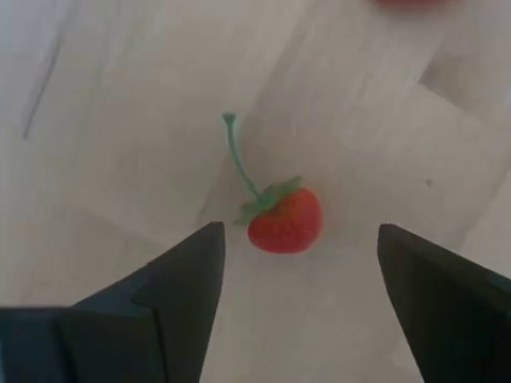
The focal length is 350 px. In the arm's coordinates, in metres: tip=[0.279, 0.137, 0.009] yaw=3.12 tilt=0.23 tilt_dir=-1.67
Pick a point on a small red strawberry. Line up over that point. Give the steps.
Small red strawberry: at (284, 219)
Where the gripper would land: (295, 242)
Gap right in the image ~ -0.003 m
Gap up in the image ~ 0.007 m
Image right, in the arm's axes = (cos(yaw), sin(yaw)) = (cos(3.12), sin(3.12)) = (-1.000, 0.022)
Image up, in the arm's axes = (-sin(yaw), cos(yaw)) = (-0.022, -1.000)
Move = gap right * image right + gap up * image up = -0.003 * (-1.000, 0.022) + 0.007 * (-0.022, -1.000) = (0.003, -0.007) m
Target = tip + move = (0.279, 0.137) + (0.003, -0.007) = (0.282, 0.130) m
Distance to move = sqrt(0.003**2 + (-0.007)**2) = 0.008 m
Lined up before the move (within 0.02 m)? 0.008 < 0.02, so yes
